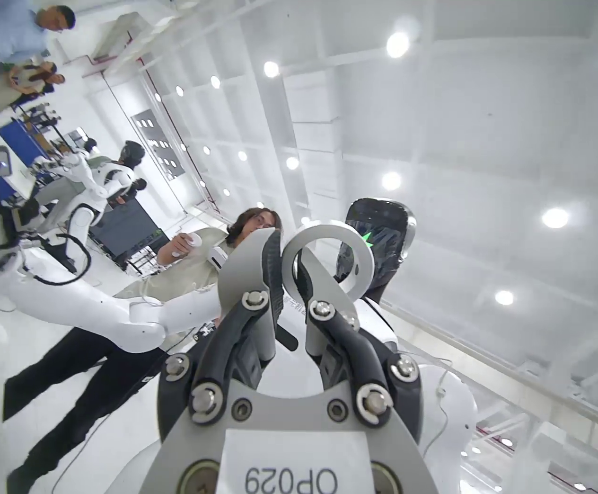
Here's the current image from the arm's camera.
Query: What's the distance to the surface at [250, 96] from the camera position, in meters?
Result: 3.62 meters.
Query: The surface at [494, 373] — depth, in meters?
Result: 3.18 meters.
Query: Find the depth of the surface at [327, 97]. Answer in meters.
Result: 2.83 meters.
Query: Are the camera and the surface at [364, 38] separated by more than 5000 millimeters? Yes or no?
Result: No.
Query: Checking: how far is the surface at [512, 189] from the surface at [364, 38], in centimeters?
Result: 201 centimeters.
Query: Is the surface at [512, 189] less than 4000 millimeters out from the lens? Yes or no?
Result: Yes.
